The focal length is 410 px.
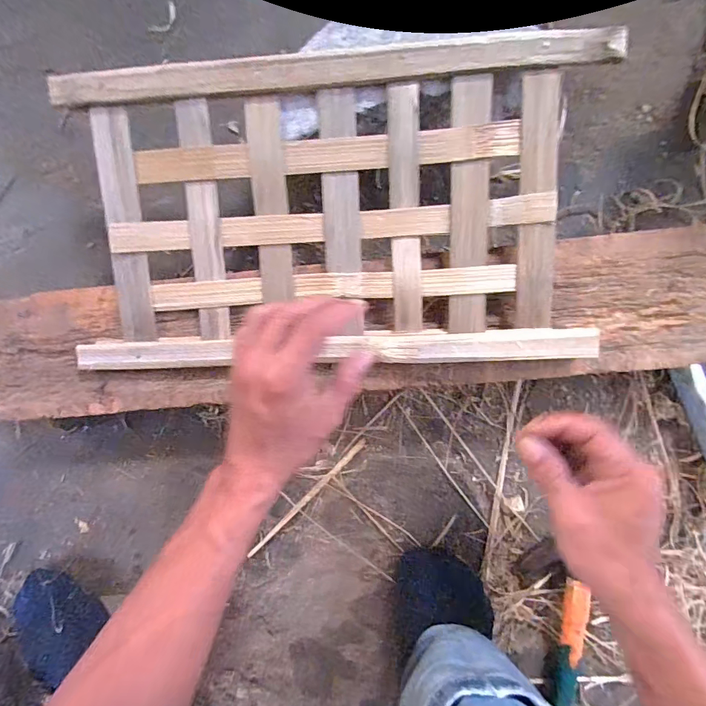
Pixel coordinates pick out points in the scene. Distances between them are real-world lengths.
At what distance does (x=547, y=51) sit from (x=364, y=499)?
15.59 inches

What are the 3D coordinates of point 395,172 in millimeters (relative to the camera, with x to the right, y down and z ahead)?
(33, -138, 311)

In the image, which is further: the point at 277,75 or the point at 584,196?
the point at 584,196

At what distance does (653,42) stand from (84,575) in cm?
73.1

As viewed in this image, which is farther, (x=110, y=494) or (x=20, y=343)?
(x=110, y=494)

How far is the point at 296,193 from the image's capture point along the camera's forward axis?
0.380m

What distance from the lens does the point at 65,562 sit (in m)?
0.417

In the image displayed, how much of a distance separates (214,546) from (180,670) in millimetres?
68

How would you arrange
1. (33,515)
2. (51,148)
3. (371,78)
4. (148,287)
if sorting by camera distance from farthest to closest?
(33,515) → (51,148) → (148,287) → (371,78)

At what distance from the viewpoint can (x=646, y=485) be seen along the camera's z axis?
244mm

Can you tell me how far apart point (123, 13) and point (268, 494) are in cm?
45.0

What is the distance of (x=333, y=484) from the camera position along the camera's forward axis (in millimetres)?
401

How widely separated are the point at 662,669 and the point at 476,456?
0.613 ft

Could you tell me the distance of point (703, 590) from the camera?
1.238 feet

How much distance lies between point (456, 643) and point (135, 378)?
0.347 meters

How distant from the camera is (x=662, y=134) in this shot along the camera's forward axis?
0.358m

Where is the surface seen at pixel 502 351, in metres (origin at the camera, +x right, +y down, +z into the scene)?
(0.117, -0.001, 0.316)

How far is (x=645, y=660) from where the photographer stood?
23.8 cm

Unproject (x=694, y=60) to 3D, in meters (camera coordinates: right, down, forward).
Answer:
(0.294, -0.251, 0.350)

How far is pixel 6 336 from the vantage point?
0.355 m

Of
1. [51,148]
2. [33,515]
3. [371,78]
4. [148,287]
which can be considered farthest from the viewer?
[33,515]

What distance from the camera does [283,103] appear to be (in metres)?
0.309

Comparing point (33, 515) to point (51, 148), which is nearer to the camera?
point (51, 148)
